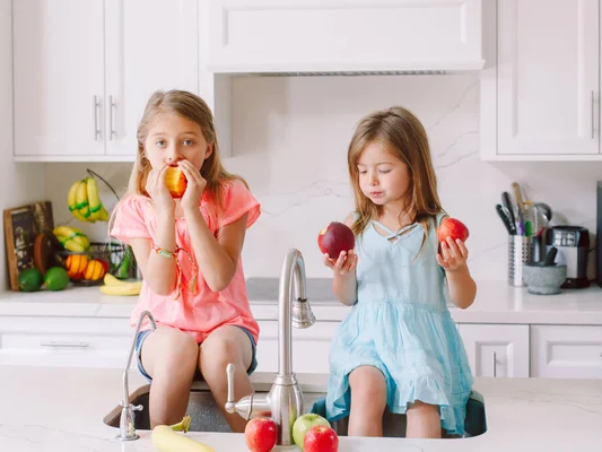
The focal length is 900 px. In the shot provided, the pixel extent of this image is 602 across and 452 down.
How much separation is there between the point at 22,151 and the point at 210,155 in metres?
1.42

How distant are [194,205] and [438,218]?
52cm

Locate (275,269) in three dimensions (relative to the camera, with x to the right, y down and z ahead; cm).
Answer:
(-10, 17, 348)

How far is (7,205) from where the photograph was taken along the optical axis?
129 inches

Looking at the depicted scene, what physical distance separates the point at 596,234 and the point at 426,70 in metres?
0.94

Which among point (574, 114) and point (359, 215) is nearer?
point (359, 215)

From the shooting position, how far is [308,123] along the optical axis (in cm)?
344

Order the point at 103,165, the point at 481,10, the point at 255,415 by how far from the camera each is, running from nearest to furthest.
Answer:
the point at 255,415, the point at 481,10, the point at 103,165

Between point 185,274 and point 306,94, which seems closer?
point 185,274

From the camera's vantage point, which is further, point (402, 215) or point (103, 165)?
point (103, 165)

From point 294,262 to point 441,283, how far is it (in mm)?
572

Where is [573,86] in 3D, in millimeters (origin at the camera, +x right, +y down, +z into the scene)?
(914, -469, 3004)

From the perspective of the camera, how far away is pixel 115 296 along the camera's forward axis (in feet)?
10.4

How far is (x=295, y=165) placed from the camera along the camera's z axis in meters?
3.46

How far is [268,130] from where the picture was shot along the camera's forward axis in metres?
3.45

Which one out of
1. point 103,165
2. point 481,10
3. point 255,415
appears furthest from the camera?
point 103,165

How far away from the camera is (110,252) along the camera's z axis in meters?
3.48

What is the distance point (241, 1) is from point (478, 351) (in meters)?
1.40

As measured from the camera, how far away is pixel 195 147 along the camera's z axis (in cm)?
198

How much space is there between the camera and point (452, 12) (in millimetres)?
2952

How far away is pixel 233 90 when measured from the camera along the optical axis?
3440mm

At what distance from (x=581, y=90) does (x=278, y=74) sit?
3.49 ft

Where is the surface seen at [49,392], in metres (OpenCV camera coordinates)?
(-0.51, 0.34, 1.81)
